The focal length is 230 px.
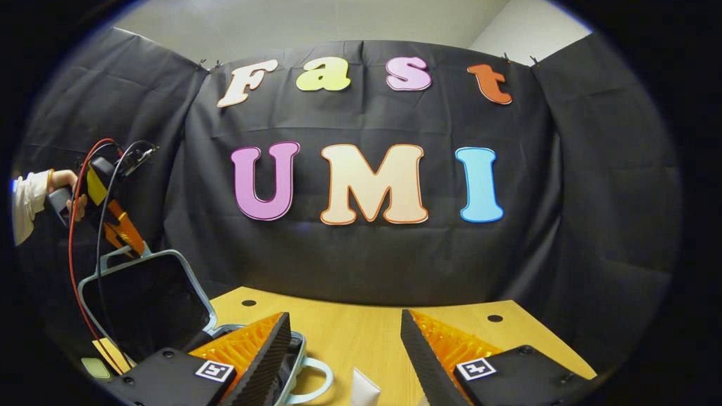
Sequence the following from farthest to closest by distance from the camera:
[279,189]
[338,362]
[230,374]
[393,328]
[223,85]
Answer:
[223,85] → [279,189] → [393,328] → [338,362] → [230,374]

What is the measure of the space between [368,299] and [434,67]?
1.213 metres

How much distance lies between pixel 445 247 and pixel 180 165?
134.2 cm

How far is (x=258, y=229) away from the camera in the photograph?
0.842 m

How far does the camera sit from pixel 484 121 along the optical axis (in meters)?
0.821

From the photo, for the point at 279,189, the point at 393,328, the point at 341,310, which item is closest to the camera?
the point at 393,328

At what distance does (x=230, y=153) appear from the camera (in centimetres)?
88.6

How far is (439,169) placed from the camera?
820 millimetres

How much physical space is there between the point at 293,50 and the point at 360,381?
149.5cm

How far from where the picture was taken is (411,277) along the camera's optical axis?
77.5 cm

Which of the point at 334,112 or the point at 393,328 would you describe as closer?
the point at 393,328

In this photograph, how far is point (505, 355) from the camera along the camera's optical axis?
6.0 cm

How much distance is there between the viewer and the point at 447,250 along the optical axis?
0.770m

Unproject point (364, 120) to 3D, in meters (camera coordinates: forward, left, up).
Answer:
(0.865, -0.016, 0.380)

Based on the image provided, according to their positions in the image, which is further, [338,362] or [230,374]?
[338,362]

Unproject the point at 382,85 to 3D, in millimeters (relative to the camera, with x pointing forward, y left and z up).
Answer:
(887, -102, 593)

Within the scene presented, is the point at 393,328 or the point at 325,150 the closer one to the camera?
the point at 393,328

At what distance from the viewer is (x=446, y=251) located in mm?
771

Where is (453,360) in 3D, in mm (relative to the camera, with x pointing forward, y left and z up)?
(75, -46, -82)

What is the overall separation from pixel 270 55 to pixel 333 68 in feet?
1.443

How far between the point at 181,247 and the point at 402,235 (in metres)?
1.068

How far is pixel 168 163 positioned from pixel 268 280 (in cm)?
90.5

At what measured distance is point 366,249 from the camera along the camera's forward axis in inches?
31.34
